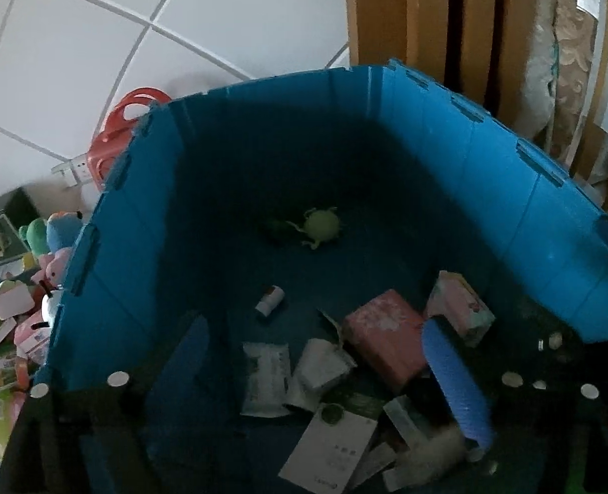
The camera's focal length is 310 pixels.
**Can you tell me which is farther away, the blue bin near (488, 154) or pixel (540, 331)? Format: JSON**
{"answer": "blue bin near (488, 154)"}

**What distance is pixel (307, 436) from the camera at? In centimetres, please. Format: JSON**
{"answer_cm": 30.6}

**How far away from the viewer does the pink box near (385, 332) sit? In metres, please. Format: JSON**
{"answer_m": 0.356}

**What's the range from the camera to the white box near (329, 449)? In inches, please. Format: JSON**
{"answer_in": 11.5}

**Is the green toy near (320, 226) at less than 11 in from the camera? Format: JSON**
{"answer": false}

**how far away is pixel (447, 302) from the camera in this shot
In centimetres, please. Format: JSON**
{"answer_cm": 31.6}

